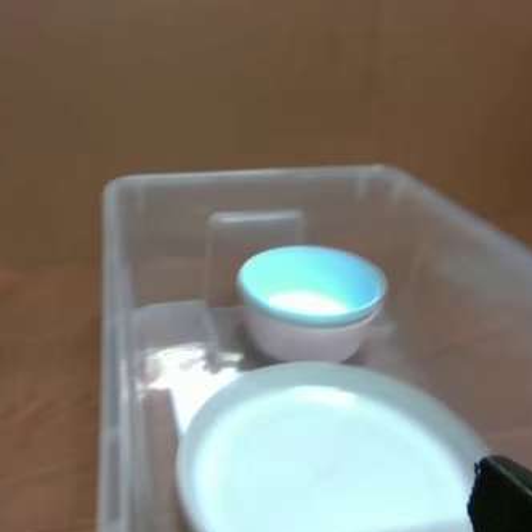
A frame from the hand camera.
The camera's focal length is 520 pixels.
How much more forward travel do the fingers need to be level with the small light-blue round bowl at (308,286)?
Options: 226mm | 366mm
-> 366mm
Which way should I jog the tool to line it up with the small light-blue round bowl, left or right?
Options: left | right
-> right
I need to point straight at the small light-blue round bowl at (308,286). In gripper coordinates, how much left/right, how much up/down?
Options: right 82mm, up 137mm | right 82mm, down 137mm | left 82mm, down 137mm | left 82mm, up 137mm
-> right 82mm, down 137mm
